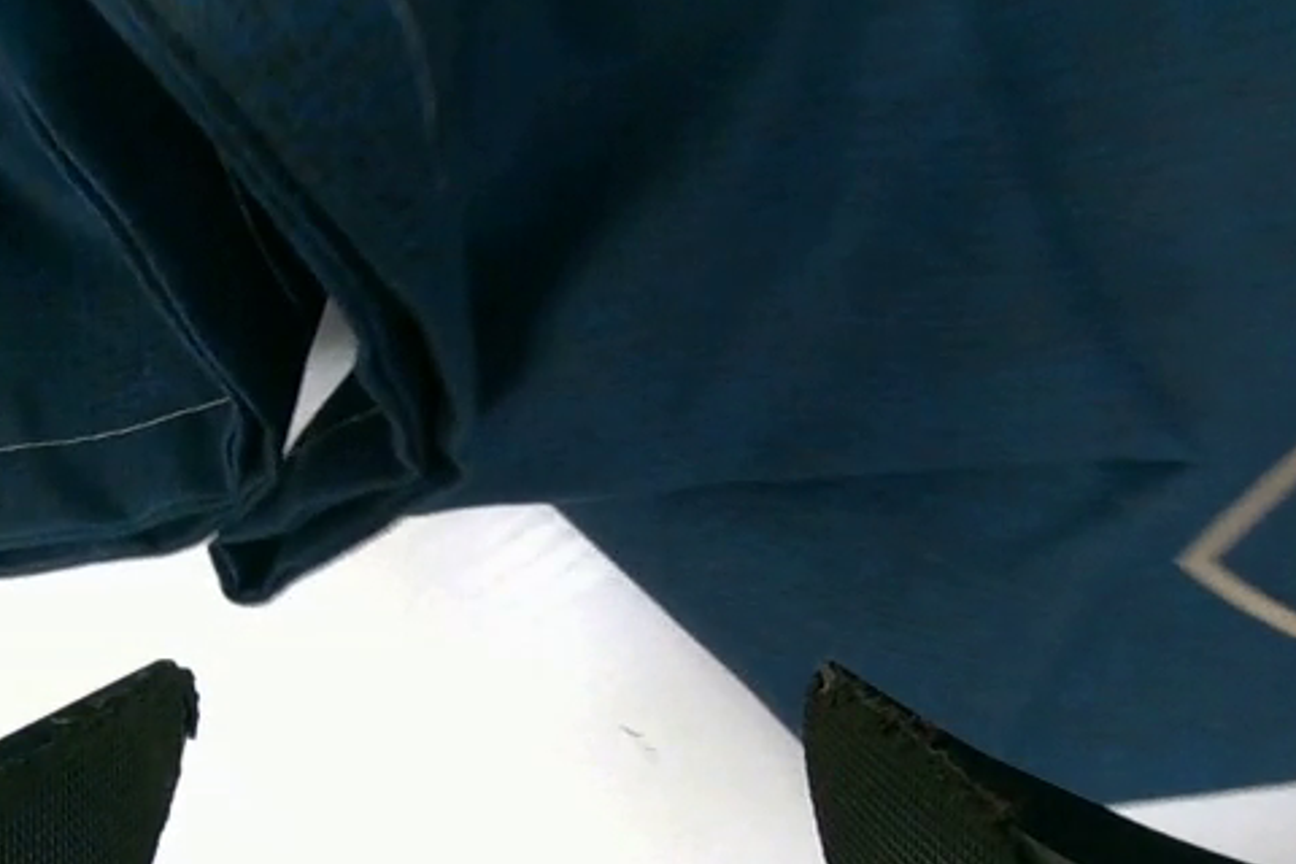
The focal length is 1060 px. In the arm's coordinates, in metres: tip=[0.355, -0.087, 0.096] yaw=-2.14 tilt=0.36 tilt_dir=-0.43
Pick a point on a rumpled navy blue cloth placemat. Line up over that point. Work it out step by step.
Rumpled navy blue cloth placemat: at (749, 228)
Going straight down, the gripper lands at: (523, 459)
Error right in the image ≈ 0.041 m
Error up in the image ≈ 0.046 m
Image right, in the arm's axes = (cos(yaw), sin(yaw)) = (cos(-2.14), sin(-2.14)) = (-0.539, -0.842)
Image up, in the arm's axes = (-sin(yaw), cos(yaw)) = (0.842, -0.539)
Move = error right × image right + error up × image up = 0.041 × (-0.539, -0.842) + 0.046 × (0.842, -0.539) = (0.017, -0.059) m
Goal = tip + move = (0.355, -0.087) + (0.017, -0.059) = (0.372, -0.146) m
Length of the move = √(0.017² + (-0.059)²) = 0.061 m
Lined up before the move (within 0.02 m)? 0.061 ≥ 0.02, so no
